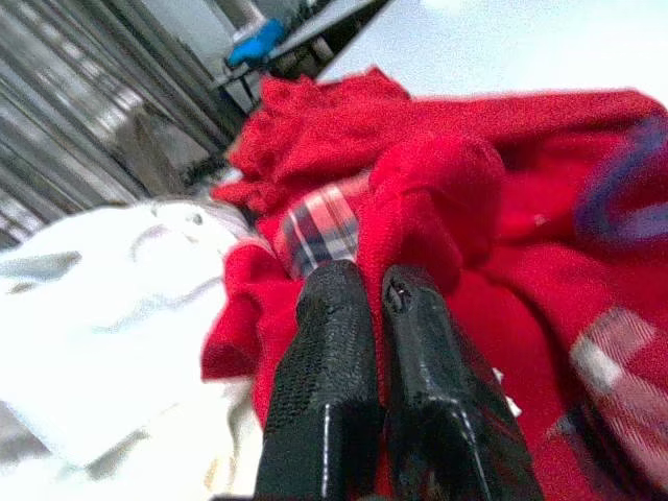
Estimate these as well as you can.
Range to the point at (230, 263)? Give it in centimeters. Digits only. 22.5
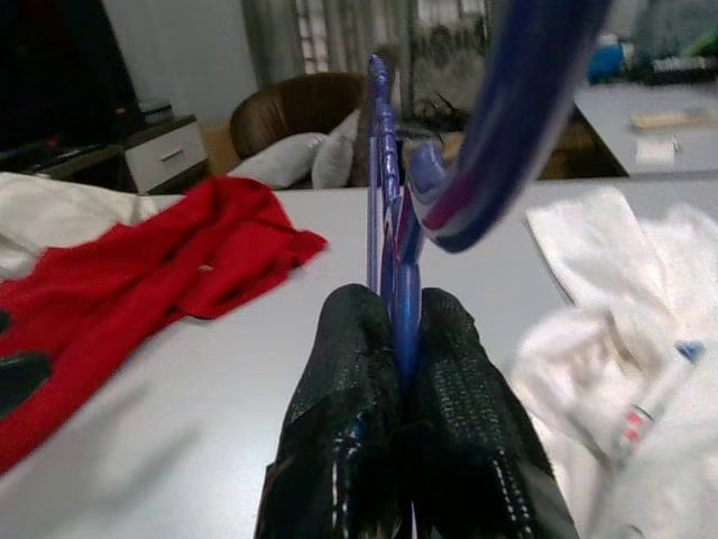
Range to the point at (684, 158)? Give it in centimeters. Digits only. 63.1
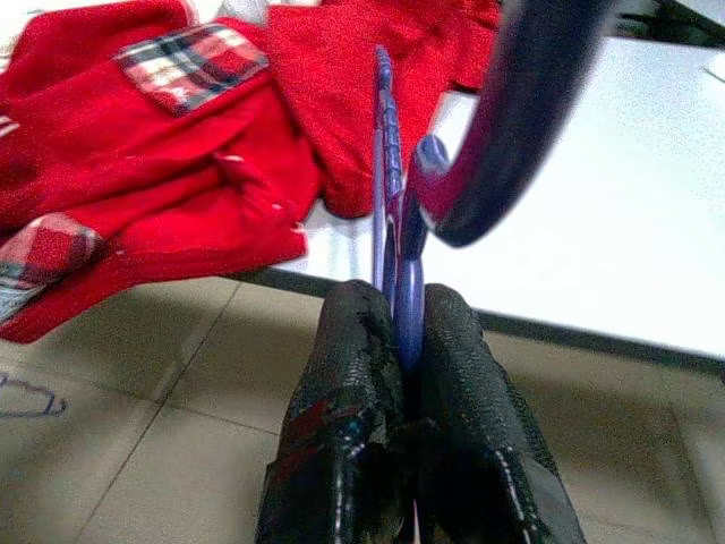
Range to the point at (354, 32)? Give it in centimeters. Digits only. 32.6
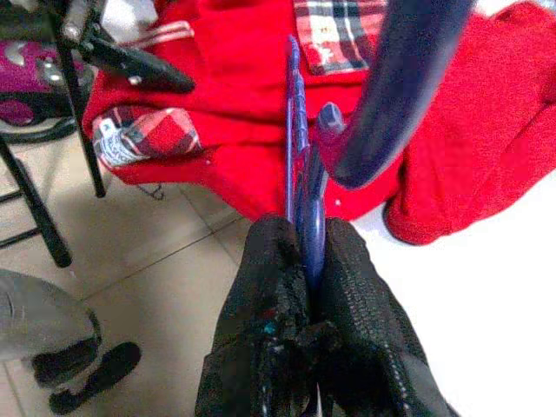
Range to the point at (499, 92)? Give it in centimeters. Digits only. 23.3
